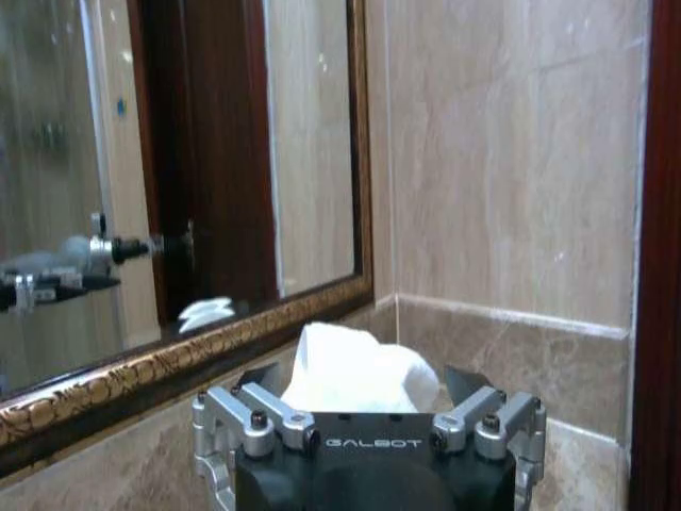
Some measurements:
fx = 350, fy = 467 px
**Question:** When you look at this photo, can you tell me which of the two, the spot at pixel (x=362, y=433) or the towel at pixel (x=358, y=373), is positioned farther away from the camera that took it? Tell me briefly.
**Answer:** My answer is the towel at pixel (x=358, y=373).

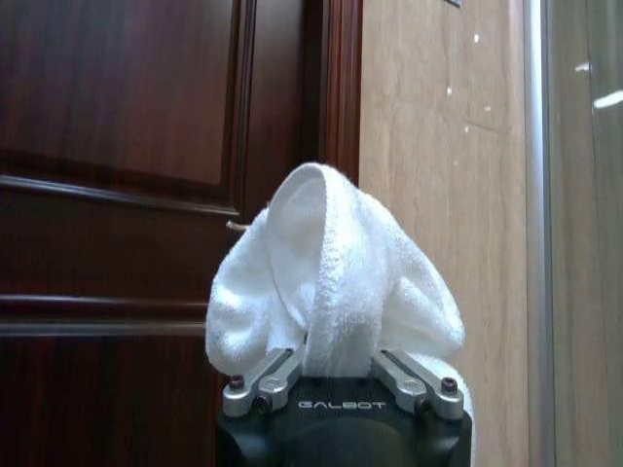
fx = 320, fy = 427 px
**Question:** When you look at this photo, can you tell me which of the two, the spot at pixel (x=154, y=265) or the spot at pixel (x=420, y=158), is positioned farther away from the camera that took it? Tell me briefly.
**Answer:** My answer is the spot at pixel (x=420, y=158).

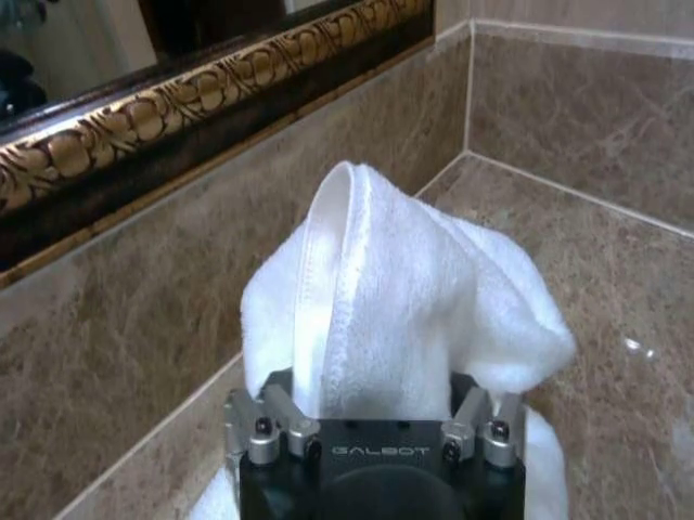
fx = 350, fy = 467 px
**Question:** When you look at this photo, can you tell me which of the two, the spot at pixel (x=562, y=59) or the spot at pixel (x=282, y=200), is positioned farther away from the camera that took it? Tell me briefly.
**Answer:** My answer is the spot at pixel (x=562, y=59).

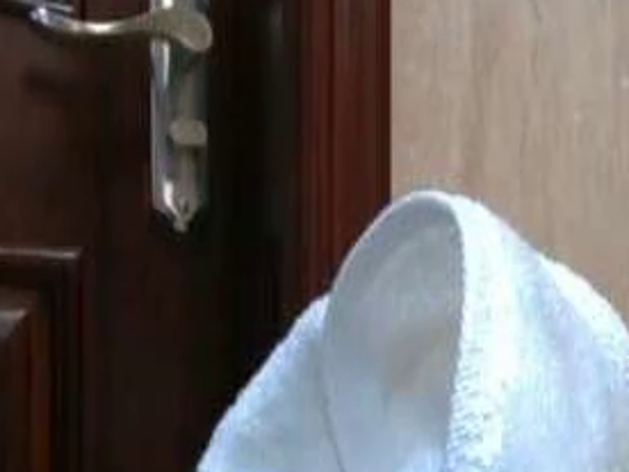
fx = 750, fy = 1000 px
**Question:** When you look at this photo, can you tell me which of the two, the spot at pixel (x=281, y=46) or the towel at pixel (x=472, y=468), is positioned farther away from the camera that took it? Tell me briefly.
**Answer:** My answer is the spot at pixel (x=281, y=46).

